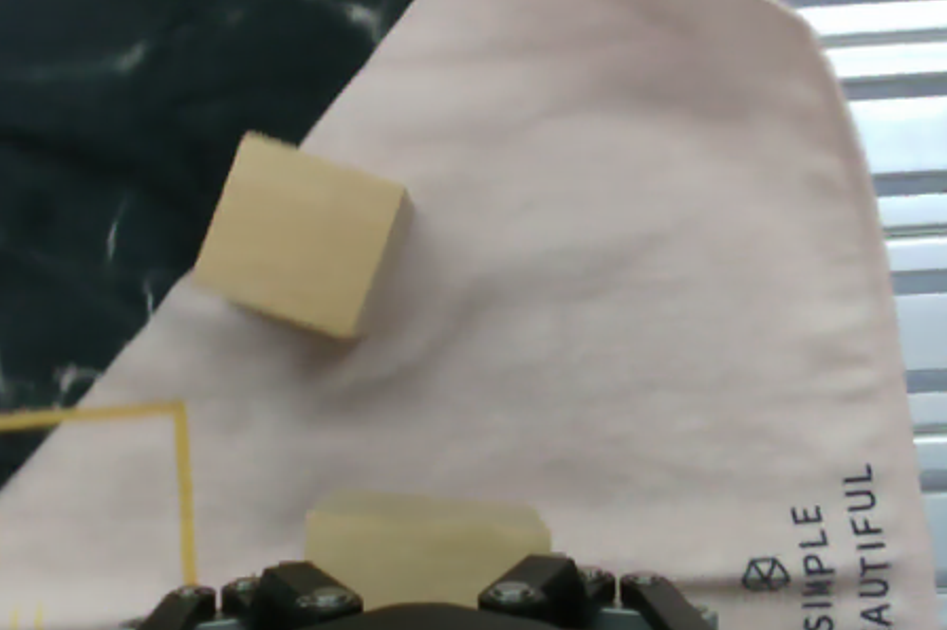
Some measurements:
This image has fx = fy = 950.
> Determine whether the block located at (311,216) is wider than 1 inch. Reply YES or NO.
YES
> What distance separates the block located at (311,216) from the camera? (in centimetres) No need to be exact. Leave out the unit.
33
